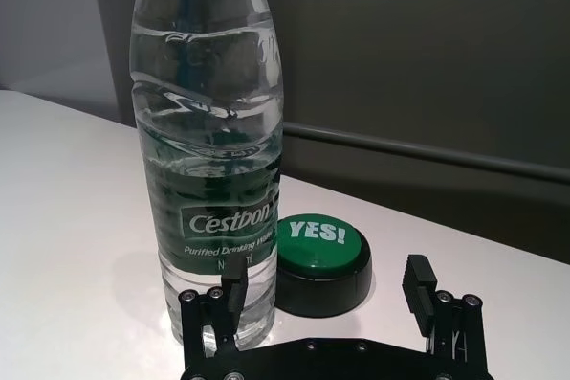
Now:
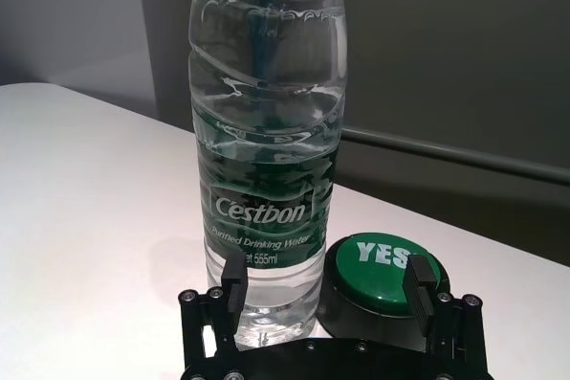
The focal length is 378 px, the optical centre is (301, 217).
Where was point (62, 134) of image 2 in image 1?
[27, 138]
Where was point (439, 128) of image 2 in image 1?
[387, 128]
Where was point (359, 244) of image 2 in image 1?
[291, 223]
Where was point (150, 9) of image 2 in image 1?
[110, 20]
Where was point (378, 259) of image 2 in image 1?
[307, 234]
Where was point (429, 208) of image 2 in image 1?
[382, 202]
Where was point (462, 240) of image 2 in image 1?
[388, 221]
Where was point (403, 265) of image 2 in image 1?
[327, 238]
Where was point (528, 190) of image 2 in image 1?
[467, 183]
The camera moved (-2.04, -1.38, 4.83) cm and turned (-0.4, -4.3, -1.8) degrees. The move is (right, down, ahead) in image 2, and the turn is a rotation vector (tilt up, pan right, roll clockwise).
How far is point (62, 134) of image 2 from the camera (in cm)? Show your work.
Match in image 1: (27, 138)
Lens distortion: small
With the camera's turn undone = (27, 138) rotated by (0.4, 4.3, 1.8) degrees = (70, 131)
Disparity in x = 70 − 62 = 8 px, too small to triangulate
Depth by eye ≈ 43.5 cm
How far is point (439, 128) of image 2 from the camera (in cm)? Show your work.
Match in image 1: (387, 128)
Lens distortion: small
With the camera's turn undone = (387, 128) rotated by (0.4, 4.3, 1.8) degrees = (420, 127)
Disparity in x = 420 − 439 = -19 px
Pixels from centre = 420 − 301 = 119 px
Depth = (focal length × move right − pixels from centre × move ahead) / disparity = (378 × (-2.04) − 119 × 4.83) / (-19) = (-771.12 − 574.77) / (-19) = -1345.89 / (-19) = 70.8 cm
